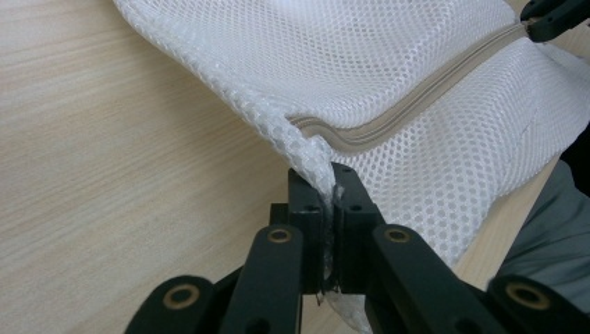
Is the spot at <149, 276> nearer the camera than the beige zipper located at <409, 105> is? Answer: Yes
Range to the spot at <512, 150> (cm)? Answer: 16.3 cm
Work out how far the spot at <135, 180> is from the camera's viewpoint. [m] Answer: 0.127 m
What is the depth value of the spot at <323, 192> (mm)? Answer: 91 mm
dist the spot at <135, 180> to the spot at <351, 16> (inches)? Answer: 6.5 in
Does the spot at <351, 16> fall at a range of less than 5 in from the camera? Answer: No
